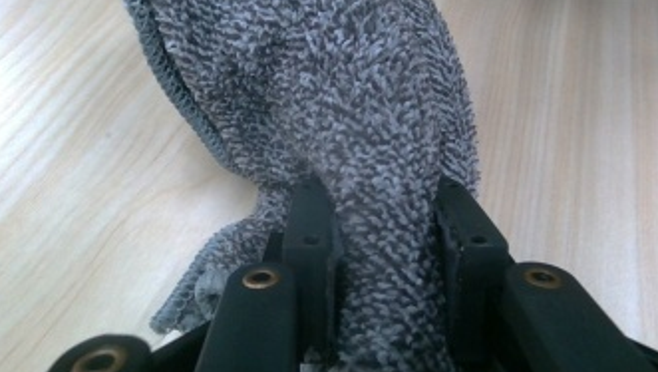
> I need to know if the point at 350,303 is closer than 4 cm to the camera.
no
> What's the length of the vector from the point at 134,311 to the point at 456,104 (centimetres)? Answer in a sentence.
As the crow flies, the point at 134,311 to the point at 456,104 is 9.9 cm.
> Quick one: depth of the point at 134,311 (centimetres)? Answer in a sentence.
In camera coordinates, the point at 134,311 has a depth of 11.8 cm.
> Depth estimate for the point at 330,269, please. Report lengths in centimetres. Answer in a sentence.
Measured from the camera, the point at 330,269 is 7.3 cm away.
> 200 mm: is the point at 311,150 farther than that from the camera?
no
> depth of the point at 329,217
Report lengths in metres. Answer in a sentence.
The camera sees the point at 329,217 at a depth of 0.079 m.
